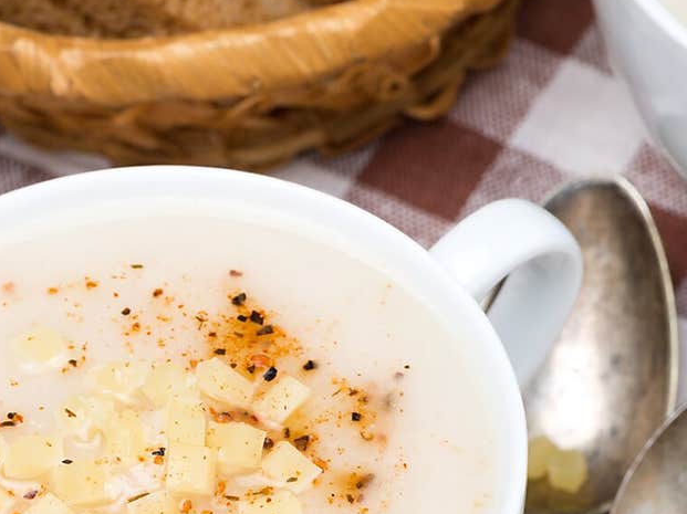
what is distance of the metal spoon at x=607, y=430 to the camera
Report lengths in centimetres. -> 49.1 centimetres
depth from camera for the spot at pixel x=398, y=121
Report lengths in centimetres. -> 55.0 centimetres
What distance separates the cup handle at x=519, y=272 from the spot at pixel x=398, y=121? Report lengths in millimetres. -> 104 millimetres
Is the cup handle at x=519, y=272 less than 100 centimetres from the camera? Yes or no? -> yes
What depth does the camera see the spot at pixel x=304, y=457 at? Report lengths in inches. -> 16.2 inches
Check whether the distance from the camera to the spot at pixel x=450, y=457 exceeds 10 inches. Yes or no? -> yes
